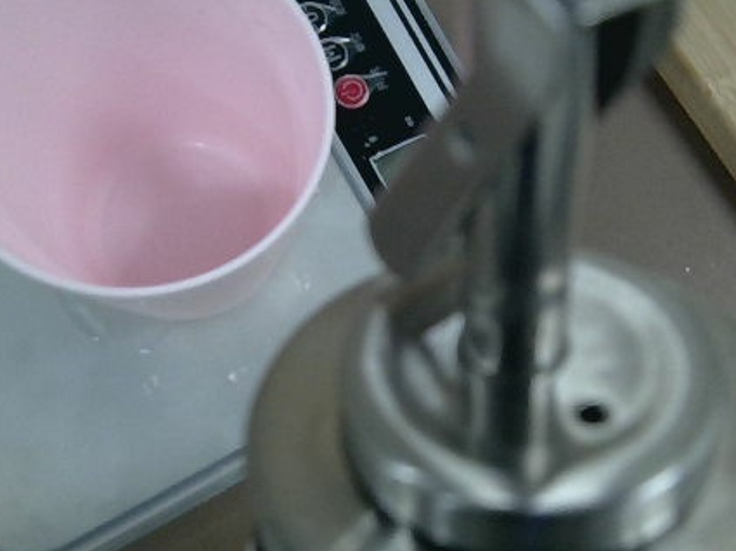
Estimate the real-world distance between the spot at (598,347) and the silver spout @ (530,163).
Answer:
3.6cm.
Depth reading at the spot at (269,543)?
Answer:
10.7cm.
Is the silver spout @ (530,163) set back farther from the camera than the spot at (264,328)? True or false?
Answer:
False.
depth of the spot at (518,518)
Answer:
9.6cm.
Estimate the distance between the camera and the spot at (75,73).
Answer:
19.8cm.
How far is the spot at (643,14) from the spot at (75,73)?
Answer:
15.9cm.
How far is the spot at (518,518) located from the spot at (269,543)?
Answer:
3.4cm.
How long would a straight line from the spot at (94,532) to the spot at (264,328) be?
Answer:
7.2cm.
